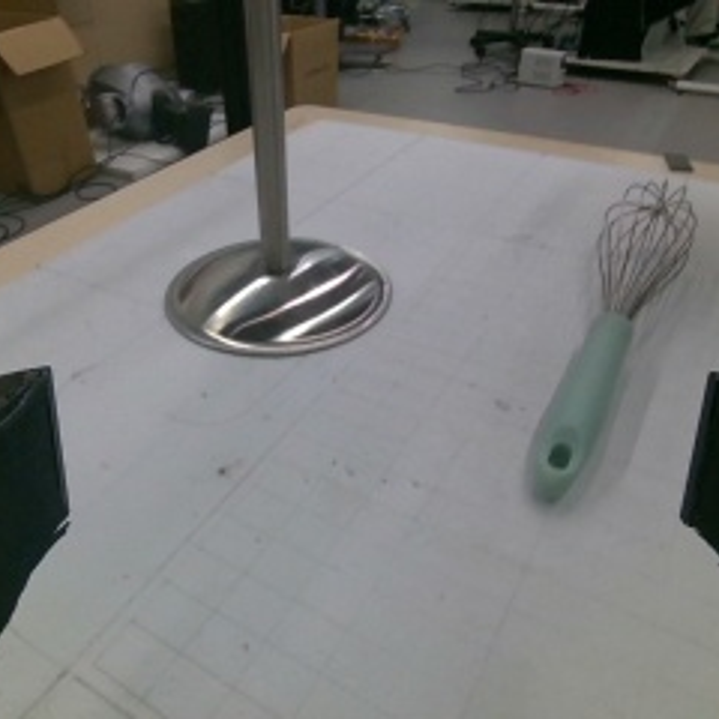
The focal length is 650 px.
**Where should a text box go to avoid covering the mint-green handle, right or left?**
Left

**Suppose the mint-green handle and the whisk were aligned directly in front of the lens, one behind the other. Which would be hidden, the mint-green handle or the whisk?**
The whisk

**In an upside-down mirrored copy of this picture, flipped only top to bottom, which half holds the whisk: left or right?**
Right

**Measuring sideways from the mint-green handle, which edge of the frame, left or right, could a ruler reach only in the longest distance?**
Left

